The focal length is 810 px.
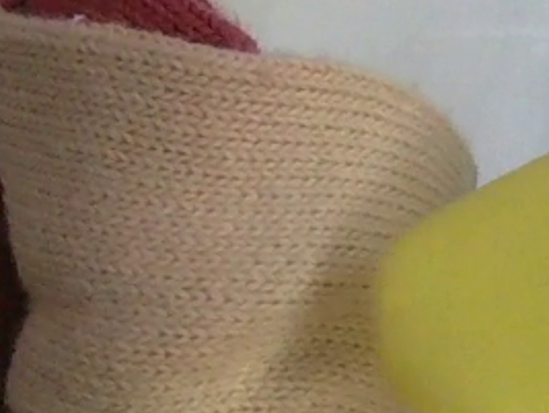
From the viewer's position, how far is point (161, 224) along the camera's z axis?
0.251 ft

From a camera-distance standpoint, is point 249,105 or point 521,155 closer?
point 249,105

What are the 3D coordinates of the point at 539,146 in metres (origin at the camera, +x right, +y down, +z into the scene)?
(0.085, -0.019, 0.265)

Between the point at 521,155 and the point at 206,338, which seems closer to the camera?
the point at 206,338

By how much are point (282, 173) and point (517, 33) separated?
0.579 feet

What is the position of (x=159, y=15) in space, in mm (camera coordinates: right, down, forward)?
(-13, -21, 92)

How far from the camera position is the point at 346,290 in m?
0.082

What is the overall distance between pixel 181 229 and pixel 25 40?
0.079ft

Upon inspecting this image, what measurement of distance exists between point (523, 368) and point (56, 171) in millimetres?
47

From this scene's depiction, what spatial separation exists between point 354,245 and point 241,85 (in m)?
0.020

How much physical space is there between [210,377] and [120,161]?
0.023 meters

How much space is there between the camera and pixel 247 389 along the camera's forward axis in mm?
80

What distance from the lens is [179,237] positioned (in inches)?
3.01

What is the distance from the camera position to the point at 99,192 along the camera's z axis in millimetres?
78

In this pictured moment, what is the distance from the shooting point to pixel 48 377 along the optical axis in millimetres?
80

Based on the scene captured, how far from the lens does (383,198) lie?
84mm

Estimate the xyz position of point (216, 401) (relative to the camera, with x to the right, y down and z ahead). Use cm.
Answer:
(-0.6, 1.9, 7.9)

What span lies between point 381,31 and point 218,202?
106mm

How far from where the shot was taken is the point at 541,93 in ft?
0.852

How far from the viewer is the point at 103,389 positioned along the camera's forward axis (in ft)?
0.255
